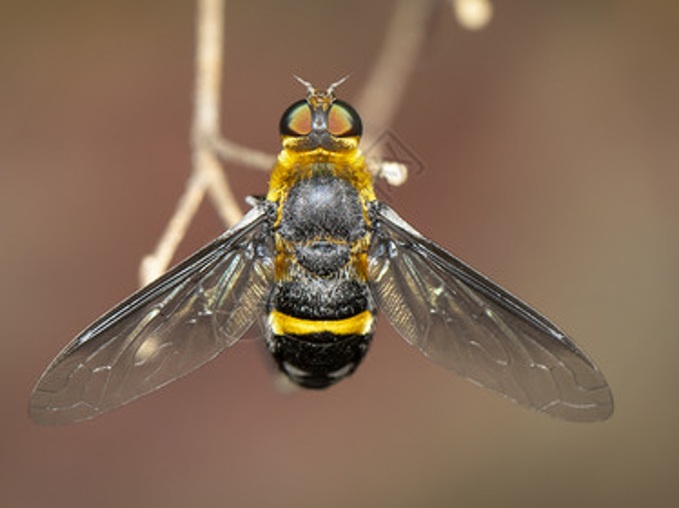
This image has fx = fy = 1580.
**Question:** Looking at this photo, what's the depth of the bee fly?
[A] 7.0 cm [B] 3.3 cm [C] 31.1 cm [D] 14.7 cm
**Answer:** [A] 7.0 cm

